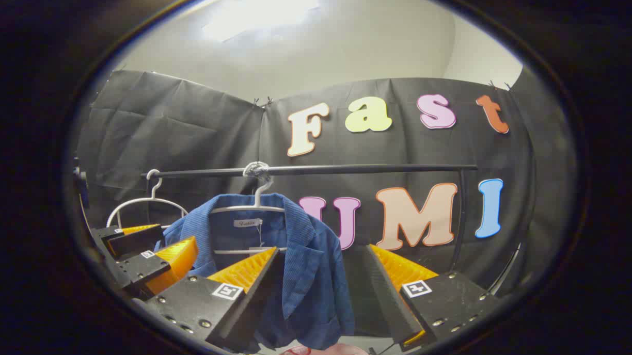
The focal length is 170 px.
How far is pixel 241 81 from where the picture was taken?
1208 mm

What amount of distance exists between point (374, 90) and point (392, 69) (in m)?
0.300

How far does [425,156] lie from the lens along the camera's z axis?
0.585m

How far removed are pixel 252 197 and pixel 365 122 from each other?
0.693 meters

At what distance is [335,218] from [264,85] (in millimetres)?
1400

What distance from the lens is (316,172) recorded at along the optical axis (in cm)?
30.1

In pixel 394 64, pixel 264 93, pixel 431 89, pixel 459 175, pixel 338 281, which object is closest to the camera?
pixel 459 175

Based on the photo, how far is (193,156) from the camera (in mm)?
684

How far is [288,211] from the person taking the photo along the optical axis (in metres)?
0.304

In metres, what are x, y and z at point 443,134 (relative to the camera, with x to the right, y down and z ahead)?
(0.573, -0.224, 0.557)

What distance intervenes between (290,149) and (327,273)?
2.504ft

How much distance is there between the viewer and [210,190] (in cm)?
71.7

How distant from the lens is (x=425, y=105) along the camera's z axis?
0.620m

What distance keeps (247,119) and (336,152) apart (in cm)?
75.2

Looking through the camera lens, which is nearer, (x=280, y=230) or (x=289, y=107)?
(x=280, y=230)

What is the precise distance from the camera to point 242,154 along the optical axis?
37.27 inches

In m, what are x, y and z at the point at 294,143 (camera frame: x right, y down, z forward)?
(-0.127, -0.222, 0.930)

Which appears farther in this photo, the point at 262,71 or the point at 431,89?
the point at 262,71

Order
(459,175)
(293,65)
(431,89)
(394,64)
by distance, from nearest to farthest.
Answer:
(459,175) → (431,89) → (394,64) → (293,65)

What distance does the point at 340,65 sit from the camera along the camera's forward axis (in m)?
0.942

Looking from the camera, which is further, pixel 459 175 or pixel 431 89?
pixel 431 89

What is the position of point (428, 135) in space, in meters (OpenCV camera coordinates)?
(0.504, -0.216, 0.592)

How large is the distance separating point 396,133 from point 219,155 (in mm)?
929
